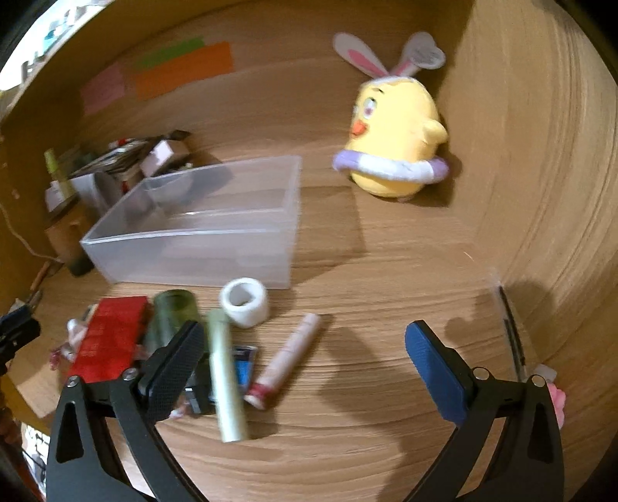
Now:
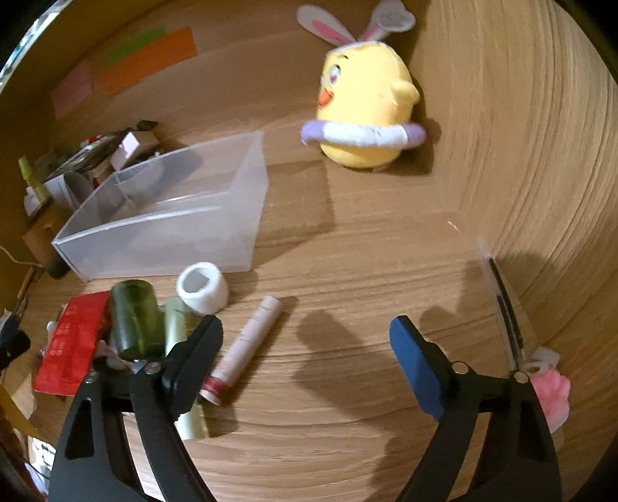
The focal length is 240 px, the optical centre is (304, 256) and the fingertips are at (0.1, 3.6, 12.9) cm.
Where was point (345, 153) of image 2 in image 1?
[375, 183]
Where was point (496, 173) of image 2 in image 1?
[510, 211]
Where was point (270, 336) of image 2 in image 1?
[311, 349]
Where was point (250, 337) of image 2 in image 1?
[293, 349]
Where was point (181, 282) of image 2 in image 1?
[225, 295]
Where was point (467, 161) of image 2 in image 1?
[485, 197]
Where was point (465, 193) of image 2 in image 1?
[481, 226]
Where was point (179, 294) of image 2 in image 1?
[222, 306]
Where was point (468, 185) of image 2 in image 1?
[484, 220]
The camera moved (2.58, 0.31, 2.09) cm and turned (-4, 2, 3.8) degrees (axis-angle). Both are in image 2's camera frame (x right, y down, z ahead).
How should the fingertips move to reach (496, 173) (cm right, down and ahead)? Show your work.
In image 1: (510, 211)
Lens distortion: too large to triangulate
Depth ≈ 15.4 cm
Right of the camera ≈ 17.3 cm
Down from the camera ≈ -7.5 cm
From the fingertips = (right, down, depth) − fingertips = (17.3, -7.5, 15.4) − (0.1, 3.6, 12.9) = (17.2, -11.1, 2.5) cm
Between the fingers? no
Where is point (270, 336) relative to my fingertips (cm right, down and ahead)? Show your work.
In image 1: (311, 349)
Lens distortion: small
Without the rotation = (311, 349) rotated by (4, -2, -3.8) degrees = (308, 330)
Parallax in x = 308 − 270 = 38 px
Pixels from centre = 308 − 304 = 4 px
Depth = (focal length × move right − pixels from centre × move ahead) ÷ parallax = (240 × 2.58 − 4 × 2.09) ÷ 38 = (619.2 − 8.36) ÷ 38 = 610.84 ÷ 38 = 16.1 cm
Right of the camera ≈ -2.4 cm
Down from the camera ≈ 5.6 cm
From the fingertips = (right, down, depth) − fingertips = (-2.4, 5.6, 16.1) − (0.1, 3.6, 12.9) = (-2.5, 2.0, 3.2) cm
Between the fingers? no
